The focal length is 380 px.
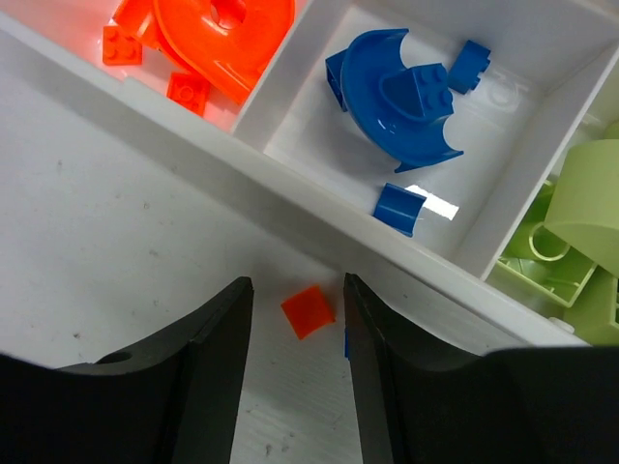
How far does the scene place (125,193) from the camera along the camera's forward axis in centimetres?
16.1

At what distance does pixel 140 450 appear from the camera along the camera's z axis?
0.058 metres

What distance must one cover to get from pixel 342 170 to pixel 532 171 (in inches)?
2.57

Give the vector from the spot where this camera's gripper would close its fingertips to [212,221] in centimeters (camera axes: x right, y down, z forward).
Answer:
(-3.6, -2.5, 0.9)

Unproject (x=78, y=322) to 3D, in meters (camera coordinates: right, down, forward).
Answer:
(-0.099, 0.037, 0.160)

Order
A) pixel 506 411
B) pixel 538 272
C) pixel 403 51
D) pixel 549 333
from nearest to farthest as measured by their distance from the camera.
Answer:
pixel 506 411
pixel 549 333
pixel 538 272
pixel 403 51

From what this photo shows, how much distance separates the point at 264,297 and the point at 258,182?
0.073m

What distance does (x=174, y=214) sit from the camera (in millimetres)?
159

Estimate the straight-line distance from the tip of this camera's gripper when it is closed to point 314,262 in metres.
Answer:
0.012

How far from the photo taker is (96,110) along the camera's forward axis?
163 mm

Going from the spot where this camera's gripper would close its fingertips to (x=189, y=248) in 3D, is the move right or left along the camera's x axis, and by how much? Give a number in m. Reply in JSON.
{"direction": "left", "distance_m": 0.045}

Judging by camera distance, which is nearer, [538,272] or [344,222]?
[344,222]

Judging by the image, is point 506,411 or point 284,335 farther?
point 284,335

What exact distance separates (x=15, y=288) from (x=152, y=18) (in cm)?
12.6

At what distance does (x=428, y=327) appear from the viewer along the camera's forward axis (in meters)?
0.150

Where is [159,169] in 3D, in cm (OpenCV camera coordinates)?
(-6.4, -2.7, 16.0)

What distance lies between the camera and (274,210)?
0.156 m

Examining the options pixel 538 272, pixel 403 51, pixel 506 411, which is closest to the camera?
pixel 506 411

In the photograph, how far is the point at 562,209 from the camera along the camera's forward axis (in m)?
0.110

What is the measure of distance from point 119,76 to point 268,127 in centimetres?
7.3

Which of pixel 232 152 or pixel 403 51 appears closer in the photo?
pixel 232 152

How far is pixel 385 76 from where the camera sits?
4.83 inches

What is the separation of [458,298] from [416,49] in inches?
4.21

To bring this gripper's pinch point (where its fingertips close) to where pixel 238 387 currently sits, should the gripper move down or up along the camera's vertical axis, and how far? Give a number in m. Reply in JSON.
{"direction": "down", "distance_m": 0.026}

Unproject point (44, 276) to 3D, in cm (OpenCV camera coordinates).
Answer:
(-11.4, 1.8, 16.2)

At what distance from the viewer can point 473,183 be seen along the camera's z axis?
0.146m

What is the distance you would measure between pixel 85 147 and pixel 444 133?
5.89 inches
